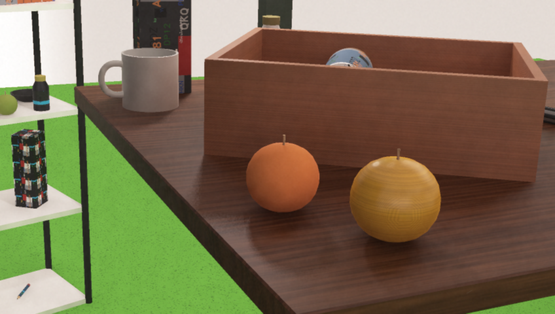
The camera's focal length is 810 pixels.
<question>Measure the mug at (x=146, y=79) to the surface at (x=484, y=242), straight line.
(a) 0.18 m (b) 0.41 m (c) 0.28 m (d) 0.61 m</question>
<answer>d</answer>
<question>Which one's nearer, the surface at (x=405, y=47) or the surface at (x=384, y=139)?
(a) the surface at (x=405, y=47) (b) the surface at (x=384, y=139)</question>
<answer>b</answer>
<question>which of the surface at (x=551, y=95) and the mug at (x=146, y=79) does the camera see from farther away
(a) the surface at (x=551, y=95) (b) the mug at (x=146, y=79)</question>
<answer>a</answer>
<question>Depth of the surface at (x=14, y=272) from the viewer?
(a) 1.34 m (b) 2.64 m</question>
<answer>b</answer>
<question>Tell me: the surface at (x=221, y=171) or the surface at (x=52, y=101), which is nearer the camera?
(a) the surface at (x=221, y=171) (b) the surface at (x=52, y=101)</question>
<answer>a</answer>
